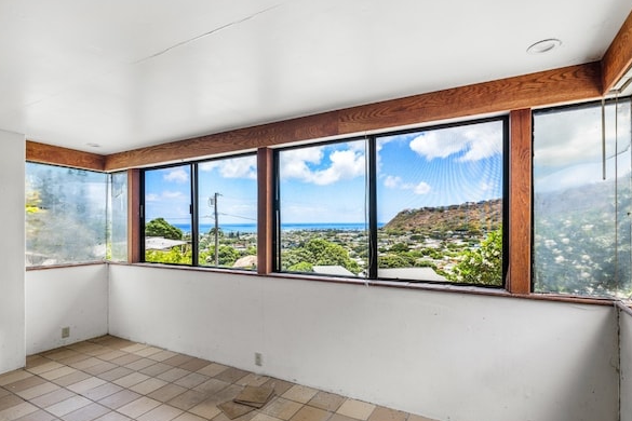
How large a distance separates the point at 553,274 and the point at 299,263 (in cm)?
197

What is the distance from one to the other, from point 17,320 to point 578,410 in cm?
464

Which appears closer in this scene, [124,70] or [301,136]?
[124,70]

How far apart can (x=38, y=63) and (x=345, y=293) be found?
98.0 inches

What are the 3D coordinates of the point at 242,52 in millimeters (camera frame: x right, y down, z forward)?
(-401, -864, 1886)

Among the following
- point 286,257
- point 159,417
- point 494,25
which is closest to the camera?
point 494,25

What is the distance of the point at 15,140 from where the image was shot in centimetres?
335

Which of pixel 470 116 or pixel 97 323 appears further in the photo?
pixel 97 323

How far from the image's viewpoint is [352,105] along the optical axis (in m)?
2.70

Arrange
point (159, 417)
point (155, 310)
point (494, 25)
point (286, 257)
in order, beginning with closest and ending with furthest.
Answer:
1. point (494, 25)
2. point (159, 417)
3. point (286, 257)
4. point (155, 310)

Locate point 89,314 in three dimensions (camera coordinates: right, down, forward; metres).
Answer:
(-2.80, 1.29, 4.20)

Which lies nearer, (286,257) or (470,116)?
(470,116)

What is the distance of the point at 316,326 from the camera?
287 centimetres

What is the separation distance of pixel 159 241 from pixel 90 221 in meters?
1.01

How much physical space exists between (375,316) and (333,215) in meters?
0.95

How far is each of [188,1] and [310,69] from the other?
2.67 feet

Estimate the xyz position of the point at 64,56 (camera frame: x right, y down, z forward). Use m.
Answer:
(-1.38, -0.84, 1.90)

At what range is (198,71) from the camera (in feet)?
6.94

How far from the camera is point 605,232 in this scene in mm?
2022

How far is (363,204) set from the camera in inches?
114

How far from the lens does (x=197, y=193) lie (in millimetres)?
3899

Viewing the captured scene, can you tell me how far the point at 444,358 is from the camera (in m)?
2.36

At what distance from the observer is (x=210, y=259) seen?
3.78m
